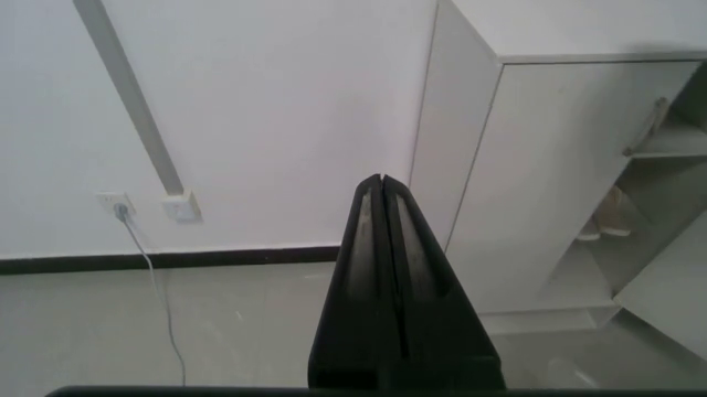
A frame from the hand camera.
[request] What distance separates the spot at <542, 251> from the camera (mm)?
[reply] 645 mm
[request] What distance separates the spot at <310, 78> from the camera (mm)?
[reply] 644 mm
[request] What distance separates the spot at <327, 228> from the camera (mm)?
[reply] 951 mm
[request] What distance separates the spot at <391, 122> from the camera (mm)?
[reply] 723 mm
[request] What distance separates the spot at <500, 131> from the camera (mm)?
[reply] 426 mm
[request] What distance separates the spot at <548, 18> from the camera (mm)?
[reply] 422 mm
